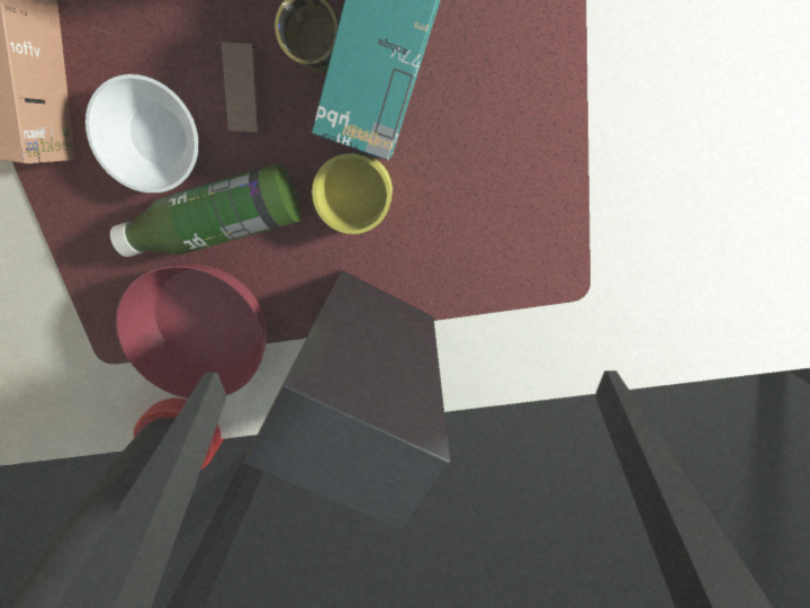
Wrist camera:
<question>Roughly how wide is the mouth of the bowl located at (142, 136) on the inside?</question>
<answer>3.5 inches</answer>
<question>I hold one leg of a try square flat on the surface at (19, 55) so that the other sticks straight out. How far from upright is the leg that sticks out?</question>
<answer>90 degrees</answer>
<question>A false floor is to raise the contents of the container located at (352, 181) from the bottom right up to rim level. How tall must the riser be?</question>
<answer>1.4 inches</answer>
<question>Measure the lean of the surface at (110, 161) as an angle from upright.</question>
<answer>30 degrees</answer>
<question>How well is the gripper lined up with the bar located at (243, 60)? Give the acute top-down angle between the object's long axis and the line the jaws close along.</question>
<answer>87 degrees</answer>
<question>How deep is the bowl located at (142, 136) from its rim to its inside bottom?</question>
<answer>1.0 inches</answer>
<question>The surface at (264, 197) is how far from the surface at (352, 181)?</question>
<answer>3.3 inches</answer>
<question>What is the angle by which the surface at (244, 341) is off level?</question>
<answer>0 degrees</answer>
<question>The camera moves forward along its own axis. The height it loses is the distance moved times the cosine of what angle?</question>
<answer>20 degrees</answer>
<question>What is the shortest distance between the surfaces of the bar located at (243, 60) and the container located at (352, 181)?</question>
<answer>2.6 inches</answer>
